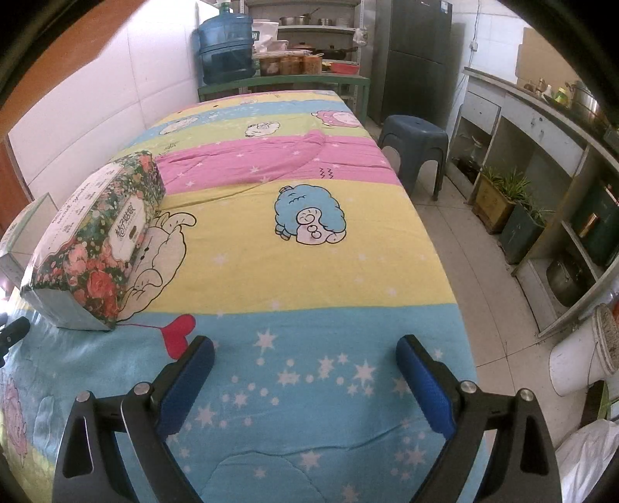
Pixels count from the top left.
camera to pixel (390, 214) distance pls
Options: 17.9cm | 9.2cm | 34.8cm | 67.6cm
17.9cm
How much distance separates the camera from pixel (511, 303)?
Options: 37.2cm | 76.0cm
76.0cm
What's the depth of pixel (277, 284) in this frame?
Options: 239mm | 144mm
144mm
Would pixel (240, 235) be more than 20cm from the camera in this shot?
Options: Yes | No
No
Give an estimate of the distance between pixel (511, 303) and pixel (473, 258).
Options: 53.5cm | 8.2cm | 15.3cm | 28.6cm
28.6cm
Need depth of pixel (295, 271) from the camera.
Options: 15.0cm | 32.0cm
15.0cm
